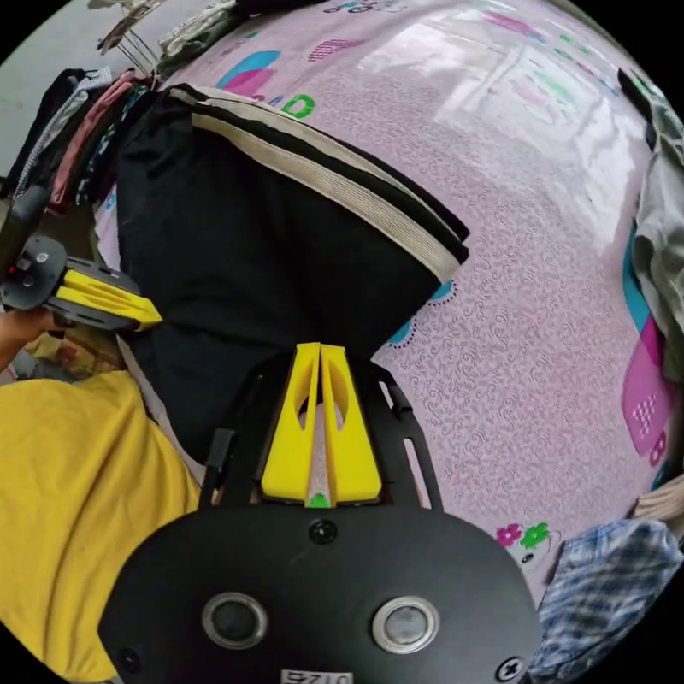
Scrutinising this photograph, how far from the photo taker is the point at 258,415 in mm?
76

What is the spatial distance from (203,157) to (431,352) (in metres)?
0.32

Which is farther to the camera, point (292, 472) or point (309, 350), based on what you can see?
point (309, 350)

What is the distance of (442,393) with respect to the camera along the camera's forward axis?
0.508 feet

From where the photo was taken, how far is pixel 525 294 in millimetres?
138

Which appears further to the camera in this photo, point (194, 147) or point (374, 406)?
point (194, 147)

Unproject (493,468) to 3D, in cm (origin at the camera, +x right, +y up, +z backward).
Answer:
(11.5, -9.3, -14.5)

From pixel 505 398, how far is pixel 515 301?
6.6 centimetres

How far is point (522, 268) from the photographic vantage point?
0.452 feet

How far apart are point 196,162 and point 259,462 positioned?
0.32 meters

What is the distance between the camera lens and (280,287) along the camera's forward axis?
17.6 centimetres

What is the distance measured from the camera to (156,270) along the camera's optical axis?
0.20 meters

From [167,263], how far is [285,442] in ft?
0.78

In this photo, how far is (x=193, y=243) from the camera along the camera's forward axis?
0.19m

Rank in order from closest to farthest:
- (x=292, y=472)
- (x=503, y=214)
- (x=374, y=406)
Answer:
1. (x=292, y=472)
2. (x=374, y=406)
3. (x=503, y=214)

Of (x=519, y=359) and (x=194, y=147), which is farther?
(x=194, y=147)

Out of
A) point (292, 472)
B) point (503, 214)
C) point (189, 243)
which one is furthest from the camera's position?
point (189, 243)

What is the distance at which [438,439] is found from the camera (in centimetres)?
15.5

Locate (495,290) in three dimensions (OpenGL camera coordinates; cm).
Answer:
(10.5, 3.5, -14.4)

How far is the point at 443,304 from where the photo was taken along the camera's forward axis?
0.504 feet

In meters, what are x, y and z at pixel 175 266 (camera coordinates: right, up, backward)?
(-0.164, 0.077, -0.196)

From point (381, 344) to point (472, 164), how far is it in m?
0.16

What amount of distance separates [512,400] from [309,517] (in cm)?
16.0
